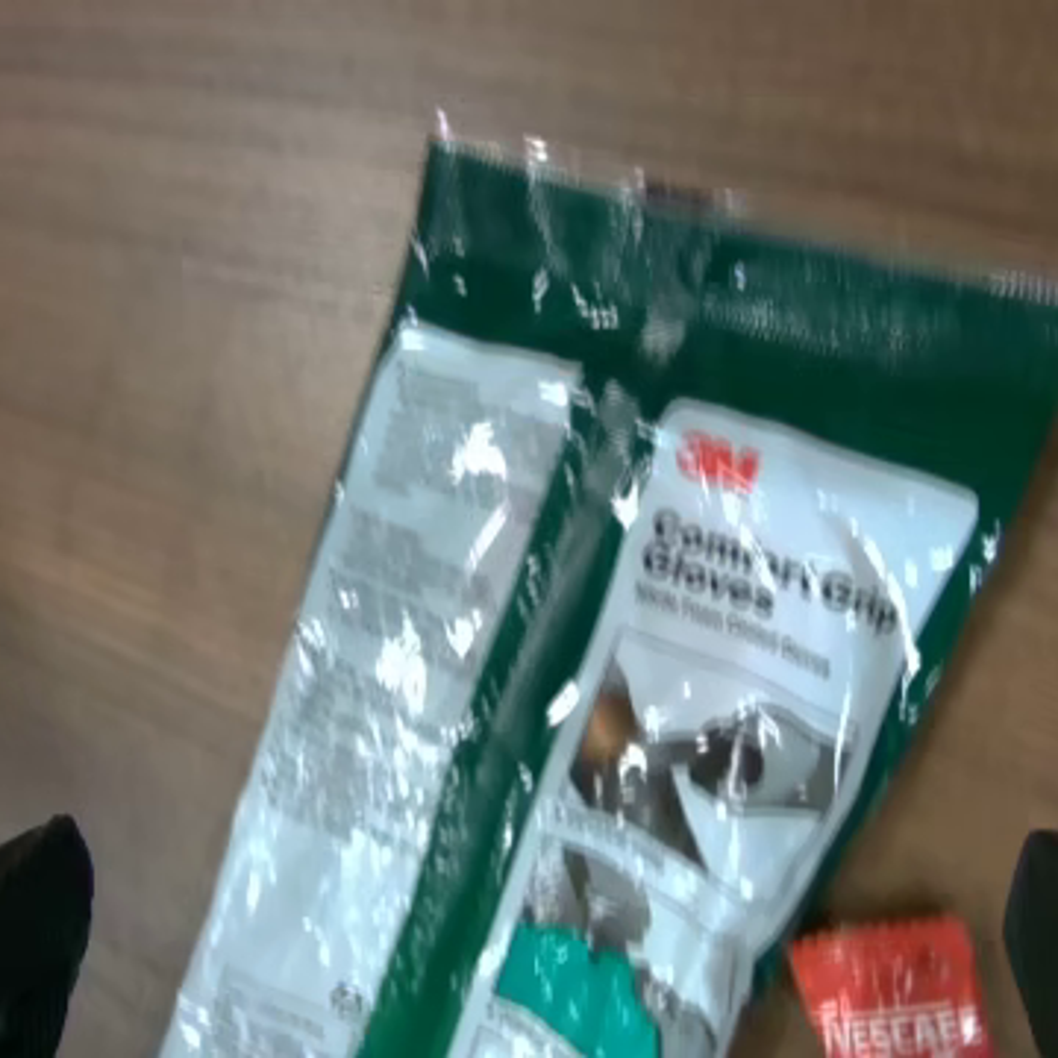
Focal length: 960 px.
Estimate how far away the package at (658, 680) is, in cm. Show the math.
Actual size ≈ 13.5 cm
Endpoints: (309, 577), (904, 753)
Size in the image = sqrt((904 - 309)^2 + (753 - 577)^2) = 620 px
Distance = focal length * actual size / size in the image = 960 * 13.5 / 620 = 20.9 cm
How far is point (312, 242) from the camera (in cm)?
24.0
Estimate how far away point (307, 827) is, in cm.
22.0
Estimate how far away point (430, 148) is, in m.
0.226
